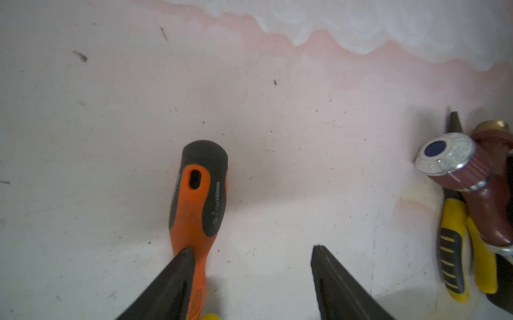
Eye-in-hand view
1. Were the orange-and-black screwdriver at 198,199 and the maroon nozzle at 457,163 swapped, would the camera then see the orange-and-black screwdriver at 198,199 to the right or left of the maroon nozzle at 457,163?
right
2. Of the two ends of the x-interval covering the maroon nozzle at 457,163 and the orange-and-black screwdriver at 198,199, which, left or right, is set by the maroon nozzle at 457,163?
right
